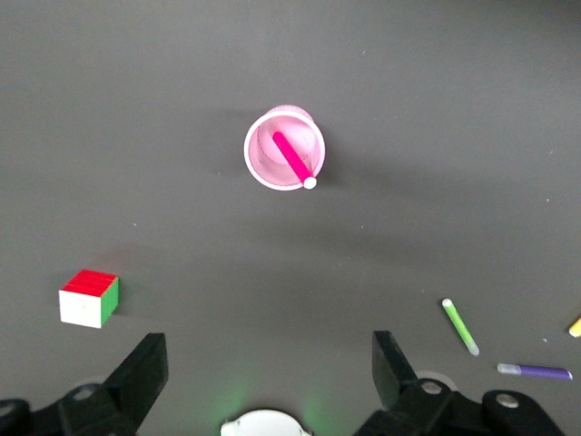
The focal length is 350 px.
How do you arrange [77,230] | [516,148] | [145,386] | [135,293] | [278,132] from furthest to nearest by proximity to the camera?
[135,293] → [77,230] → [516,148] → [278,132] → [145,386]

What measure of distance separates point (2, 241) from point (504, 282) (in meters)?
0.81

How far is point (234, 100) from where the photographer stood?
1.520 ft

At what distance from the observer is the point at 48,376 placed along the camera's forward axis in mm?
663

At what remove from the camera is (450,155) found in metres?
0.49

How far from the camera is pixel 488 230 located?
530 millimetres

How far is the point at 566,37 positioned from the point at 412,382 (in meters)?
0.51

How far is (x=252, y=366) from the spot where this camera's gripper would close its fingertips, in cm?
52.4

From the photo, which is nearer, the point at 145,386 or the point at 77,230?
the point at 145,386

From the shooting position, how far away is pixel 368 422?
0.08 meters

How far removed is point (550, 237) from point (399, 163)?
268 mm

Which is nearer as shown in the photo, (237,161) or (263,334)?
(237,161)

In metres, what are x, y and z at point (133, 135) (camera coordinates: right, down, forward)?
(-0.220, -0.119, 0.484)

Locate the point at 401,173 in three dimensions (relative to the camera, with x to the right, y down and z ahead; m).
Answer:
(0.154, -0.068, 0.499)

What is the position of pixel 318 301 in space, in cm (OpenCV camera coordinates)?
(4.1, 13.1, 58.5)

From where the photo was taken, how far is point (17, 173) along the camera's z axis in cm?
50.8

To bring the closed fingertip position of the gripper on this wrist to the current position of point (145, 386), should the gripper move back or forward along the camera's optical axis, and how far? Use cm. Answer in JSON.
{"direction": "back", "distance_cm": 3.6}

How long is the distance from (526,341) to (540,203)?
0.26m

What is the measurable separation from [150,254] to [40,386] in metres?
0.39

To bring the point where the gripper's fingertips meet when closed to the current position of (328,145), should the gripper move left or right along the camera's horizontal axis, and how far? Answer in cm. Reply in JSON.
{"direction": "right", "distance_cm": 5.8}

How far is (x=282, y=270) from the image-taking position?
56.3 centimetres

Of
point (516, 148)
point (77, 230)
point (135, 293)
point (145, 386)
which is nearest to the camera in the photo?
point (145, 386)

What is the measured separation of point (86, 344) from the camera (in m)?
0.63

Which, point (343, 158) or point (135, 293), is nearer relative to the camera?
point (343, 158)

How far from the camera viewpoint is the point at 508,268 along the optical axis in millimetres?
556

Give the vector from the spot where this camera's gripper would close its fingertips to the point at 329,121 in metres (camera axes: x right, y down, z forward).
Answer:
(0.059, -0.197, 0.308)

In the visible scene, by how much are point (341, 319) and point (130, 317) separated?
36.5cm
